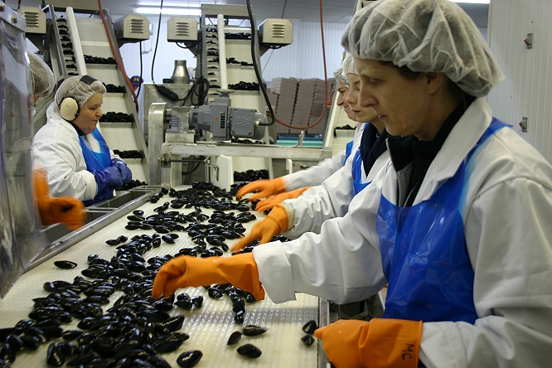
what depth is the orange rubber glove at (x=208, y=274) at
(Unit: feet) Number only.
5.7
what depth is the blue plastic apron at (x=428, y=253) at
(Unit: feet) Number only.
5.0
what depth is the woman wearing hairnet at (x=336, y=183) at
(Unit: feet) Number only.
8.3
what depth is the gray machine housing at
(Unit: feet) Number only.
11.6
